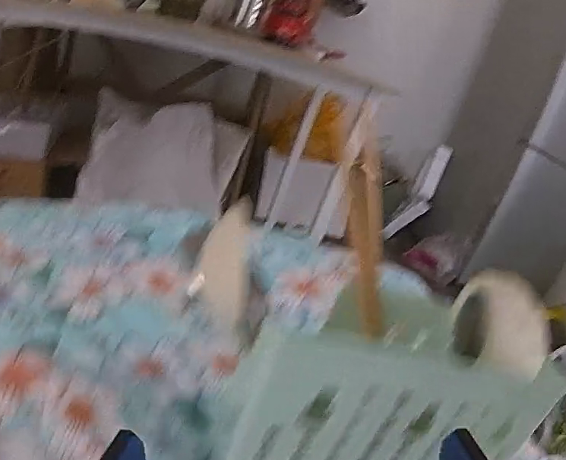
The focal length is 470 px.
**Question:** What is the distance between the camera and the mint-green utensil basket near (384,417)? Use cm. A rough figure will do. Tell me briefly.
**Answer:** The camera is 21 centimetres from the mint-green utensil basket near (384,417).

**Question:** What's the depth to the cluttered white table near (150,30)? Use cm. A rough figure will do. Tell me briefly.
**Answer:** Somewhere near 86 centimetres.

**Question:** Depth of the white sack near (150,150) from the viewer? Use cm. A rough figure will do. Tell me briefly.
**Answer:** About 141 centimetres from the camera.

**Question:** Looking at this photo, would you say the grey fridge near (560,128) is nearer to the camera than the wooden chopstick near (368,249)?
**Answer:** Nope.

